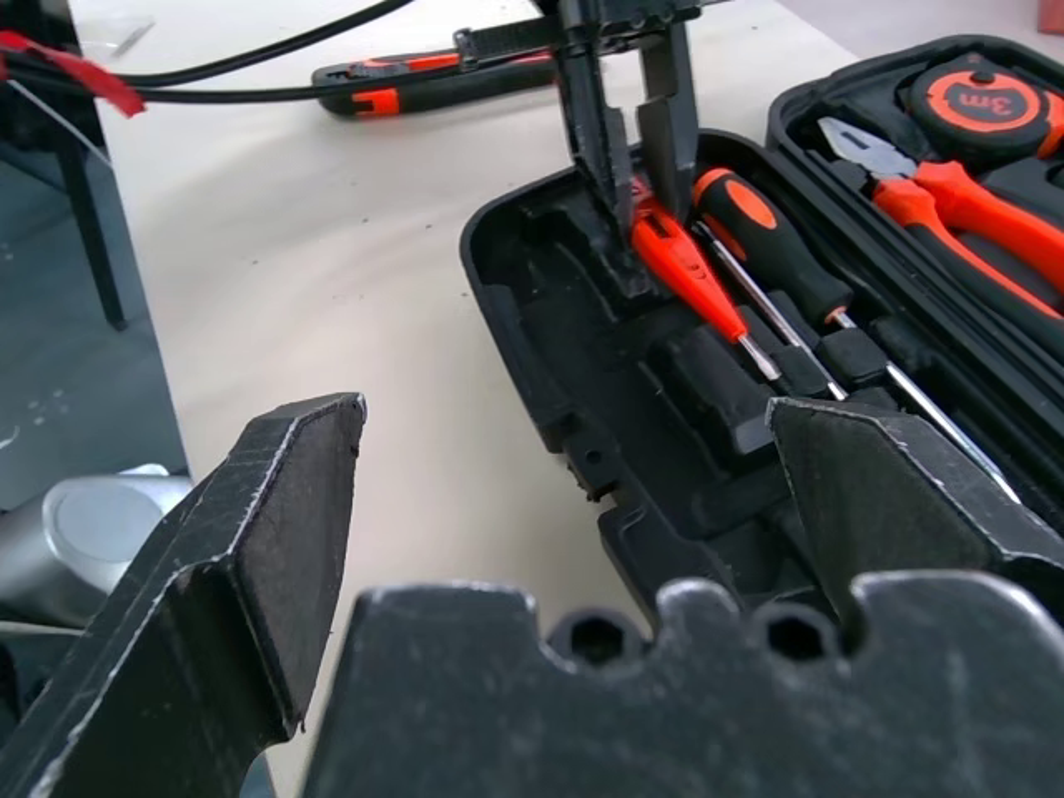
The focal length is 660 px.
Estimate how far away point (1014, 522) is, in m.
0.06
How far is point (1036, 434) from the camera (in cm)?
20.6
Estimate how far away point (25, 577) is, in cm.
33.5
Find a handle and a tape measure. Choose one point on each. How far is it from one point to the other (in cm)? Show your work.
Handle: at (737, 211), depth ≈ 26.2 cm
Tape measure: at (976, 112), depth ≈ 28.3 cm
Gap across the image ≈ 12.1 cm
Depth gap = 28.3 - 26.2 = 2.1 cm
Total distance = sqrt(gap across the image^2 + depth gap^2) = sqrt(12.1^2 + 2.1^2) = 12.3 cm
